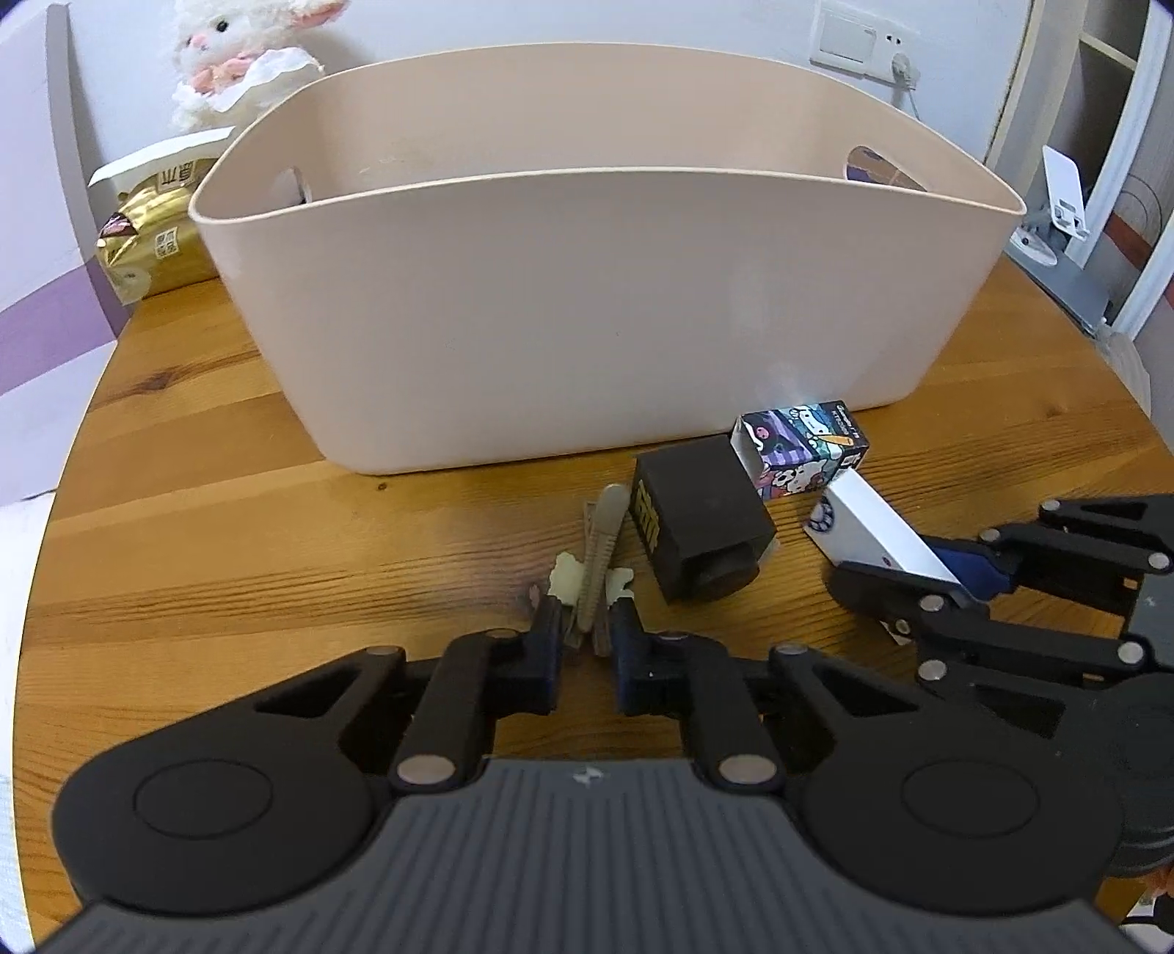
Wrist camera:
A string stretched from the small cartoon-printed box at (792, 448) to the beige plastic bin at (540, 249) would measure 11.8 centimeters.
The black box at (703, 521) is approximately 4.1 centimeters in width.
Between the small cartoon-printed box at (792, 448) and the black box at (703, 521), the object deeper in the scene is the small cartoon-printed box.
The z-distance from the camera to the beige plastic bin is 12.3 centimeters.
